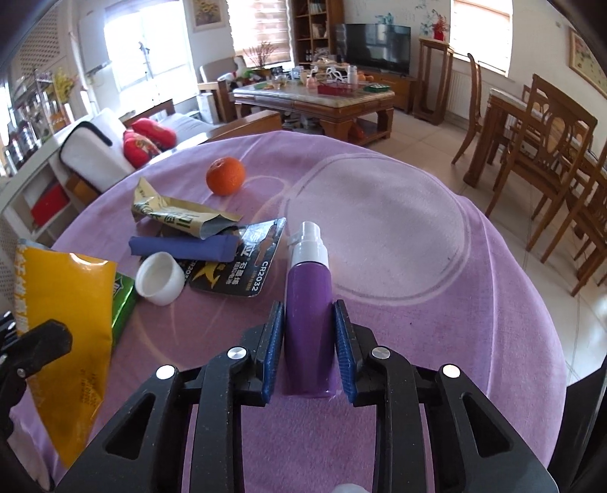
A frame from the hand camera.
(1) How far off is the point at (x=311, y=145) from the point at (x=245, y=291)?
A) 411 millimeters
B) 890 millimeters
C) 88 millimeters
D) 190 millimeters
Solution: D
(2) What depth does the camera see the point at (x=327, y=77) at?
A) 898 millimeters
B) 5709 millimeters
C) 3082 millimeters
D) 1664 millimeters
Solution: D
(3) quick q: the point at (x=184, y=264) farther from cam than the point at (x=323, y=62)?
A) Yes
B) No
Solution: B
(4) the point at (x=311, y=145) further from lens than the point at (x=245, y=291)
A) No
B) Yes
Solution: B
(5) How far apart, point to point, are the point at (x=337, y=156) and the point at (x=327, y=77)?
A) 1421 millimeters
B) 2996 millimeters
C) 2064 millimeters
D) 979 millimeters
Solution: C
